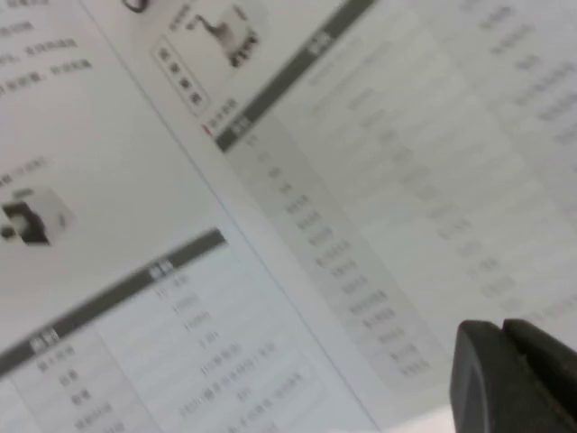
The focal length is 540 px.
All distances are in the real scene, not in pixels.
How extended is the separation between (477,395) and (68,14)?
0.218 m

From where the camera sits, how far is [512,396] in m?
0.082

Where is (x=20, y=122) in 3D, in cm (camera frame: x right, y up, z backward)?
(-9.7, 3.7, -20.2)

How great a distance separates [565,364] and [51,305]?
0.157 metres

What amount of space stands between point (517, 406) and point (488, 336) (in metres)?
0.023

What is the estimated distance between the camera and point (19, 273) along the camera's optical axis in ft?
0.606

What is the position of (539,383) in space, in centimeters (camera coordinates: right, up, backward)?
(4.0, -2.5, -8.7)

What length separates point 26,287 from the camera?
0.184 meters

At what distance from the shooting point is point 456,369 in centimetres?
11.4

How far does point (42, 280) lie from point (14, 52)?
0.091 meters

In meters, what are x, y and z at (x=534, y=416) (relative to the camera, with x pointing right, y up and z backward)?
(0.035, -0.027, -0.077)

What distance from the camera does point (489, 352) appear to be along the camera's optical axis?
0.096 m

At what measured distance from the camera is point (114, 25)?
24.3 centimetres

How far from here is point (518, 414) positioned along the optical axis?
0.255 feet

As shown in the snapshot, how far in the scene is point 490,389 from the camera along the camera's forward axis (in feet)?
0.280

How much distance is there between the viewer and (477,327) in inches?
4.22
